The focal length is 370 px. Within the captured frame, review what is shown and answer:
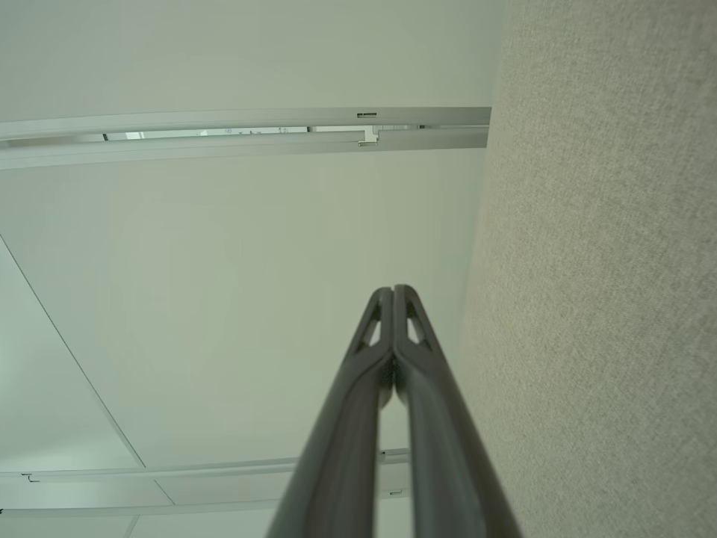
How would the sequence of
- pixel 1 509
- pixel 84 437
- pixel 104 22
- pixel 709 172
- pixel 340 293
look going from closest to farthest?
pixel 709 172 → pixel 104 22 → pixel 340 293 → pixel 84 437 → pixel 1 509

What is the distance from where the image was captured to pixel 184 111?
0.67 meters

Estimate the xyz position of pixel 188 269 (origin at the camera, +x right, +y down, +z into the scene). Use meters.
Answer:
(-0.364, 0.001, 0.824)

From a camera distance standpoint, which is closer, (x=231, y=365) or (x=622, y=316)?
(x=622, y=316)

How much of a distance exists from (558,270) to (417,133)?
51.8 cm

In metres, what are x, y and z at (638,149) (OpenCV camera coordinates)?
(0.126, -0.054, 0.156)

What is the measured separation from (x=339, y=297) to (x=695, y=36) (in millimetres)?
771

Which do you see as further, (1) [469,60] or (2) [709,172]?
(1) [469,60]

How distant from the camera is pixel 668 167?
141 millimetres

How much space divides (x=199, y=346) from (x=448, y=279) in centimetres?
62.7

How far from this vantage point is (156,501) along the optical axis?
4.220ft

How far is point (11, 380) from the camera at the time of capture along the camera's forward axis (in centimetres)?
99.3

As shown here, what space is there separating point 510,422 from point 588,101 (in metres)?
0.25

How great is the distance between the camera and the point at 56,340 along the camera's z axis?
0.92 meters

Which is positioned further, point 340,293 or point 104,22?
point 340,293

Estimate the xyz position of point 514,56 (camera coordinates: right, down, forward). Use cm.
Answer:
(13.0, -17.6, 29.4)

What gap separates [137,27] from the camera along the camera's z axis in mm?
600

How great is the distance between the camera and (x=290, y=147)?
69.4cm

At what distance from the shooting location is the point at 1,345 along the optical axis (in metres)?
0.93

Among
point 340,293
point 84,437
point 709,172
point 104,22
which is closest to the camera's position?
point 709,172

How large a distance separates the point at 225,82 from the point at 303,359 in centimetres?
64.0

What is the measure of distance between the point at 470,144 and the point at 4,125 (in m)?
0.85

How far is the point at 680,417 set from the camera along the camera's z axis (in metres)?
0.14
